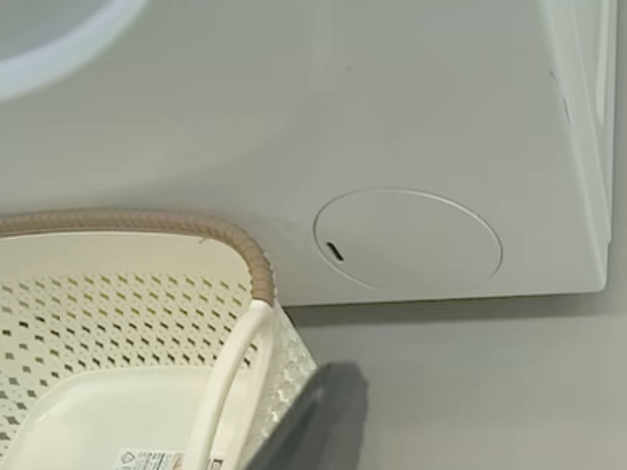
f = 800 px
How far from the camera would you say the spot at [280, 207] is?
456 mm

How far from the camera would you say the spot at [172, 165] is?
449 mm

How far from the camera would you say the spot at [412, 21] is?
328 mm

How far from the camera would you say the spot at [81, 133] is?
444 mm

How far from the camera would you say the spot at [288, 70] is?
369 mm

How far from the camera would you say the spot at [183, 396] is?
570 mm

